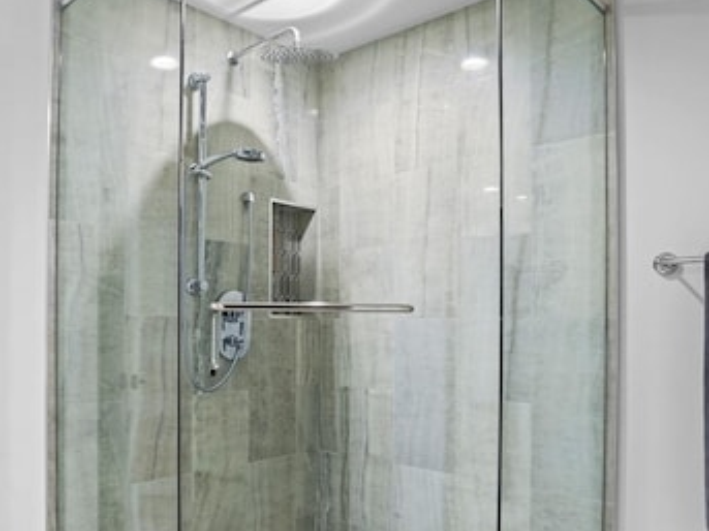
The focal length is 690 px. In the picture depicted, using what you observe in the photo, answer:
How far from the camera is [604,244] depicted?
87.4 inches

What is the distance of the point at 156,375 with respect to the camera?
1763 millimetres

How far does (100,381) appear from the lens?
1.91 m

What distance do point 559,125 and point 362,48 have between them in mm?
611

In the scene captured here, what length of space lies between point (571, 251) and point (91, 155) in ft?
4.70

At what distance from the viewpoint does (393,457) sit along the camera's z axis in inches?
92.3

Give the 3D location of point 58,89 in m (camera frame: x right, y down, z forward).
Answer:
(-0.91, -0.53, 2.08)

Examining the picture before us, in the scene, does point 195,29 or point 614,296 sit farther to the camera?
point 614,296

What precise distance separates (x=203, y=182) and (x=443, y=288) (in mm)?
842

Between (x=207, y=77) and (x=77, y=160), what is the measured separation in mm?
491

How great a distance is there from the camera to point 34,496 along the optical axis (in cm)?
196

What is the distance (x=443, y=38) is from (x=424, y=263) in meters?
0.67

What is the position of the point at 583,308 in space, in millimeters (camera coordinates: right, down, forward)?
(676, 137, 2146)

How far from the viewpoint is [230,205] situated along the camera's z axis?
1.93 metres

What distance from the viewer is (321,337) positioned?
2.23m

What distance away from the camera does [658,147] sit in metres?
2.17

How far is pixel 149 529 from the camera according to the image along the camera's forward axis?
5.73 ft

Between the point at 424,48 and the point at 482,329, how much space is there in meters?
0.86

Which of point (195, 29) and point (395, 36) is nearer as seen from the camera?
point (195, 29)

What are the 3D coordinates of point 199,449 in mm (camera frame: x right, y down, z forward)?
(-458, 542, 1947)
